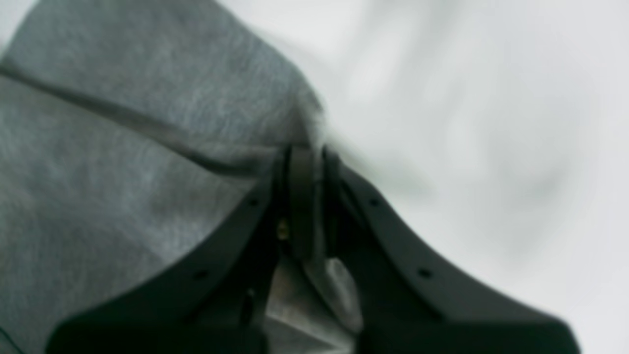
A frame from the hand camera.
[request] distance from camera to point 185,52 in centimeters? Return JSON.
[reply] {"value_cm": 12.9}
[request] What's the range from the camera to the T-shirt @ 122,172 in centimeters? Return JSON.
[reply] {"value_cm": 12.7}
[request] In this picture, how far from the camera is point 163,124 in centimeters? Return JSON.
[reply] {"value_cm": 12.8}
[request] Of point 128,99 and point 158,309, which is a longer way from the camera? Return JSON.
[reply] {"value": "point 128,99"}
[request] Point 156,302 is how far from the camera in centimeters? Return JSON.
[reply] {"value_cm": 5.1}
